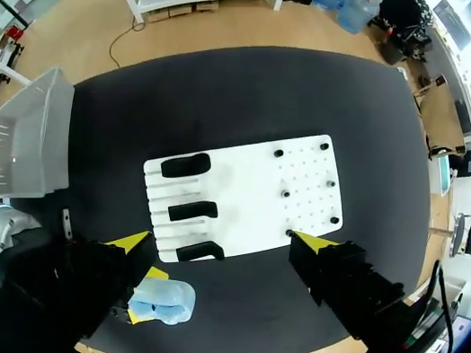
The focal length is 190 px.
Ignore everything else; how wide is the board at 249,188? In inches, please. 6 inches
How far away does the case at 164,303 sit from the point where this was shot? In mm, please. 88 millimeters
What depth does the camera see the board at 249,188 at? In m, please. 0.27 meters
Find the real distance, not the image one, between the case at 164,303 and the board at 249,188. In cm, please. 20 centimeters
